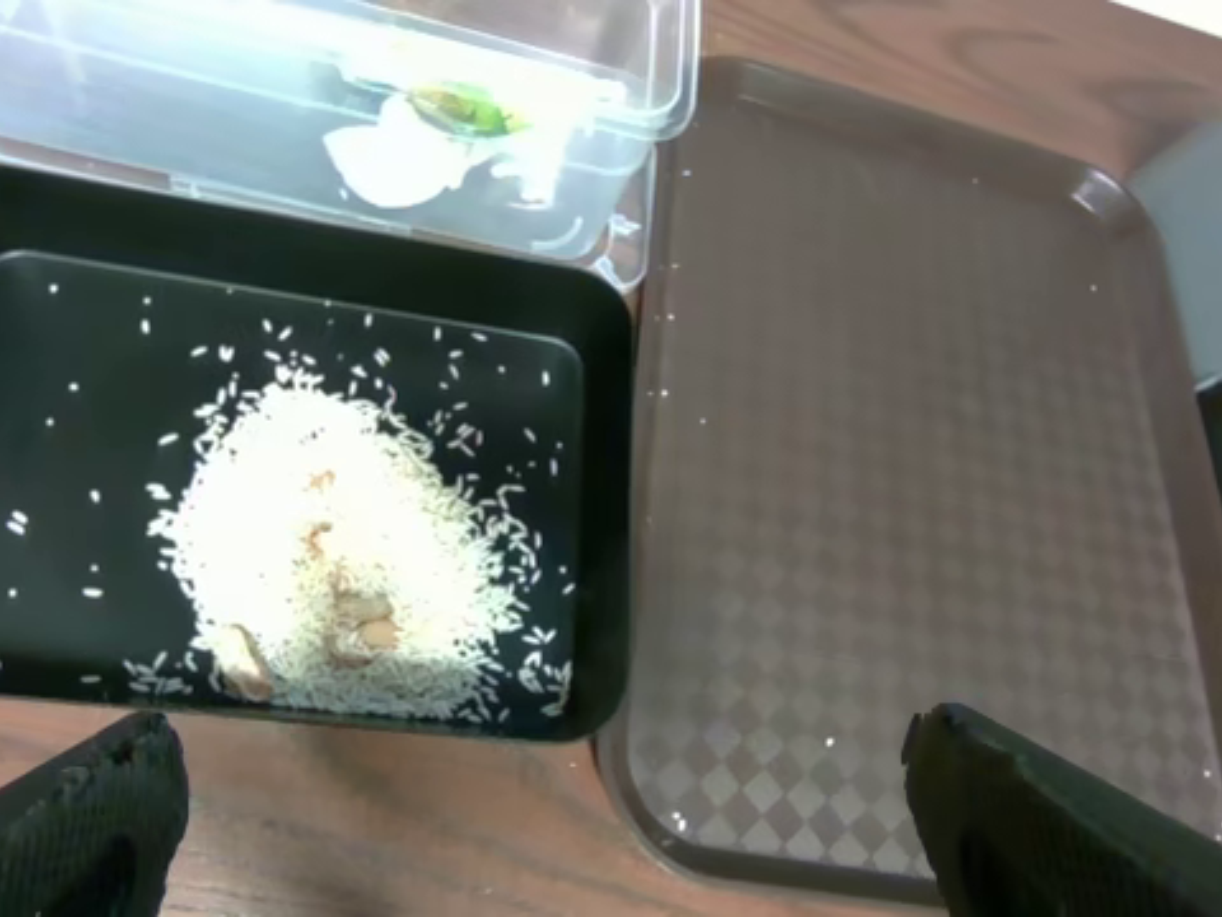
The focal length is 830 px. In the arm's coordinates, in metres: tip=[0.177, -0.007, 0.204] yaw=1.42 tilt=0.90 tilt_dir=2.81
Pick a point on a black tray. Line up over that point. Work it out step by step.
Black tray: pixel (1, 398)
Spot straight below the gripper: (393, 802)
Gap right in the image ≈ -0.158 m
Gap up in the image ≈ 0.137 m
Image right, in the arm's axes = (cos(yaw), sin(yaw)) = (cos(1.42), sin(1.42)) = (0.150, 0.989)
Image up, in the arm's axes = (-sin(yaw), cos(yaw)) = (-0.989, 0.150)
Move = gap right × image right + gap up × image up = -0.158 × (0.150, 0.989) + 0.137 × (-0.989, 0.150) = (-0.159, -0.136) m
Target = tip + move = (0.177, -0.007) + (-0.159, -0.136) = (0.018, -0.143) m
Length of the move = √((-0.159)² + (-0.136)²) = 0.209 m
Lined up before the move (within 0.02 m)? 0.209 ≥ 0.02, so no
